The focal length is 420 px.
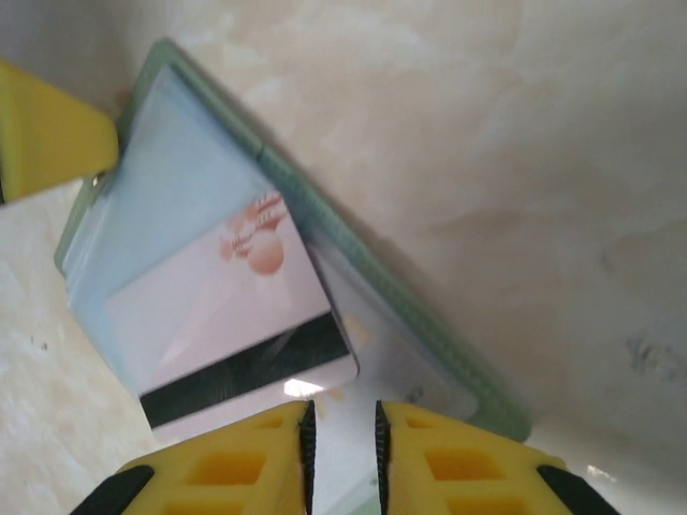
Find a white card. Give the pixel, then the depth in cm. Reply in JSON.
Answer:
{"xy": [231, 322], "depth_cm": 12.7}

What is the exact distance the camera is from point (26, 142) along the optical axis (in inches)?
4.18

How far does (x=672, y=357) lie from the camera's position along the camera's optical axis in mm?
87

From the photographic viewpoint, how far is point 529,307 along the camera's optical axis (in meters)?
0.099

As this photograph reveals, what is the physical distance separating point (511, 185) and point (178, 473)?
87 mm

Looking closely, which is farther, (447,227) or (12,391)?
(12,391)

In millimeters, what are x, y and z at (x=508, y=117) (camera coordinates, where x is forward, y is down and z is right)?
(96, -33, 38)

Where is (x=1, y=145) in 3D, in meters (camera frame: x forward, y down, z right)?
(0.102, -0.028, -0.083)

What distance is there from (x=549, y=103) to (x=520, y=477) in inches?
2.97

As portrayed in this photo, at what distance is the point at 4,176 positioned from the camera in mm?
103

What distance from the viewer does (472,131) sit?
0.099 m

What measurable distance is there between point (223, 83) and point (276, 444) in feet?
0.353

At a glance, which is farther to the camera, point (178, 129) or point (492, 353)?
point (178, 129)

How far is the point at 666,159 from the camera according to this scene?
0.275 ft

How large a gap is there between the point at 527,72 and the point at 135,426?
18.2cm

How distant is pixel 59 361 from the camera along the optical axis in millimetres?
188

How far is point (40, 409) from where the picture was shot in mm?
200

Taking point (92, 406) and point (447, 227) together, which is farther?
point (92, 406)
